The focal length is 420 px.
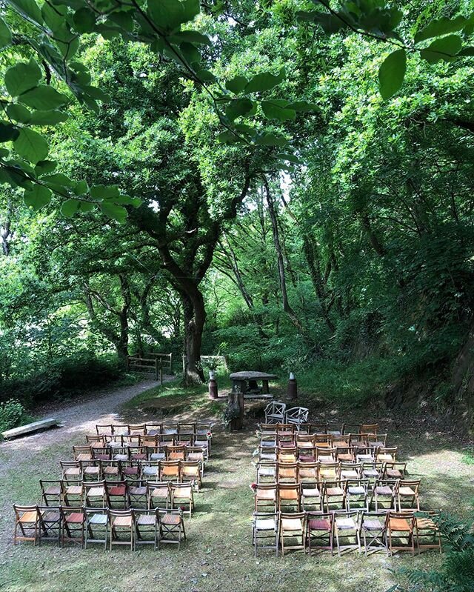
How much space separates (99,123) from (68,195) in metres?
12.2

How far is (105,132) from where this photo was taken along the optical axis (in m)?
12.8

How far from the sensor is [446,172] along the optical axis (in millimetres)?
9883

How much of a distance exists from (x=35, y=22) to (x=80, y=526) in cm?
747

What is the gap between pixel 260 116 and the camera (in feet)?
28.0

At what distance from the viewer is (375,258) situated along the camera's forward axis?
12070 millimetres

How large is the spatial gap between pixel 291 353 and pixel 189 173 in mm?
8157

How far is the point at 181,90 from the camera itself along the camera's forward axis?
13.4 meters

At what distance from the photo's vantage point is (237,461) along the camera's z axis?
9.59 m

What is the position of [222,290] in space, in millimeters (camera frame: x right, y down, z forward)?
(-914, -328, 26688)

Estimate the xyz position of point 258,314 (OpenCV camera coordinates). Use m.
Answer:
(1.08, 0.92, 20.92)

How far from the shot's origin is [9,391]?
1545 centimetres

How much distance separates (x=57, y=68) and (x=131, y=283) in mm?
22364

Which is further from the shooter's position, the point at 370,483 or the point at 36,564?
the point at 370,483

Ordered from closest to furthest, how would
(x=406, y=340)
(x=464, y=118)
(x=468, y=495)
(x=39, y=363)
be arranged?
(x=468, y=495), (x=464, y=118), (x=406, y=340), (x=39, y=363)

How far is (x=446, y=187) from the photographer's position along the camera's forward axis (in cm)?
1016

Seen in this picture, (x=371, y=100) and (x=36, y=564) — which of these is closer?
(x=36, y=564)

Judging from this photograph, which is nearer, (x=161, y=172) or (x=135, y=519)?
(x=135, y=519)

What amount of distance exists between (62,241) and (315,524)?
1027 cm

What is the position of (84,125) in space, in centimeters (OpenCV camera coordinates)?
(-440, -490, 1213)

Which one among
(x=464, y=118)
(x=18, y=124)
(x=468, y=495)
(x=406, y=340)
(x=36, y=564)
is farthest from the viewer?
(x=406, y=340)

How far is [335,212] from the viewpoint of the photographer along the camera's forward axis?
11.4 meters

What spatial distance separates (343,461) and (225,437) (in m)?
3.98
